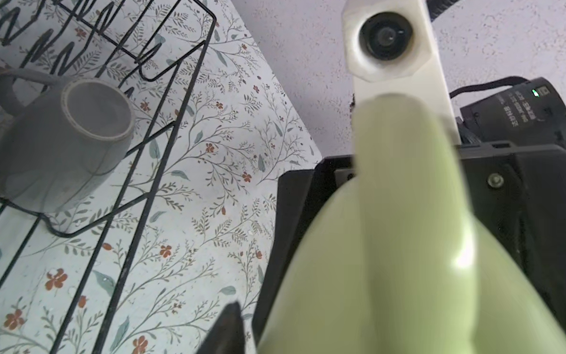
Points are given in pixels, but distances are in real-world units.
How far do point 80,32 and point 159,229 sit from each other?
249 mm

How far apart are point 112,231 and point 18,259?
2.91 inches

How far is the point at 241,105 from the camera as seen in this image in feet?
1.872

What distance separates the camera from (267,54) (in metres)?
0.780

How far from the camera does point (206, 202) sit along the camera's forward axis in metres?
0.440

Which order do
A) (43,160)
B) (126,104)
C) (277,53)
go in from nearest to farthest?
(43,160), (126,104), (277,53)

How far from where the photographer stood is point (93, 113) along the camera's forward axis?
24.2 centimetres

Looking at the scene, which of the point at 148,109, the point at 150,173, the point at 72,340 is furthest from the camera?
the point at 148,109

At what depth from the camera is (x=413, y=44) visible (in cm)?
10.9

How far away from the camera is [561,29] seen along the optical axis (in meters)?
0.498

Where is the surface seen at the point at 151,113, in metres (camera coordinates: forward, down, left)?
(0.428, -0.081, 0.172)

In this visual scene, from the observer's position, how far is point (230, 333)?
85 mm

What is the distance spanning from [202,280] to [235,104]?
0.923 ft

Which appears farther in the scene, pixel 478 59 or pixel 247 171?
pixel 478 59

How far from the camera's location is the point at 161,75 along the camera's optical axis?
46.6 cm

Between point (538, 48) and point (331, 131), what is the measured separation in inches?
17.42

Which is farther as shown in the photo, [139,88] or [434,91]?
[139,88]

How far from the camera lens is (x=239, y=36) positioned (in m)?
0.657

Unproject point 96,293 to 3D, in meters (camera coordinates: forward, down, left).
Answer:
(0.319, 0.097, 0.167)

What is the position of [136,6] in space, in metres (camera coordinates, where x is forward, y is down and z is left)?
(0.482, -0.247, 0.223)

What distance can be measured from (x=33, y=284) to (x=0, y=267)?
0.026 meters

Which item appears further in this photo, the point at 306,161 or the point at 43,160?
the point at 306,161

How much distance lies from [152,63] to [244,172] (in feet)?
0.652
